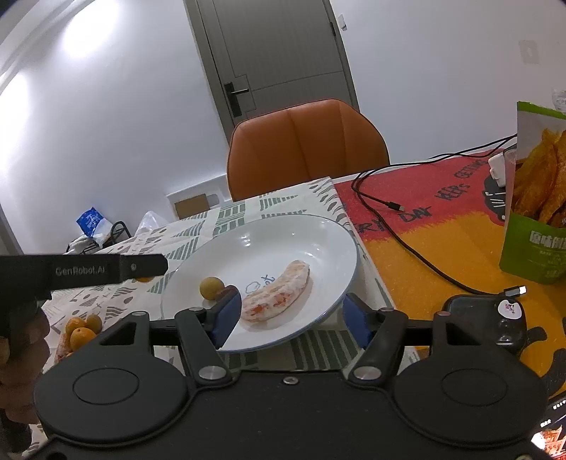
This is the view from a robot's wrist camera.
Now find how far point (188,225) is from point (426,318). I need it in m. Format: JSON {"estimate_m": 0.468}
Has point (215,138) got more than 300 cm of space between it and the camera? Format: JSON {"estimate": false}
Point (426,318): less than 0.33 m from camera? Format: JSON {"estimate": true}
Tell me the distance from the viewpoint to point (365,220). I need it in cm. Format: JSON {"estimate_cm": 36.6}
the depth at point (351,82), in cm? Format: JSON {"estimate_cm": 149.8}
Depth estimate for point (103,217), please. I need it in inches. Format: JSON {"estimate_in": 68.7}
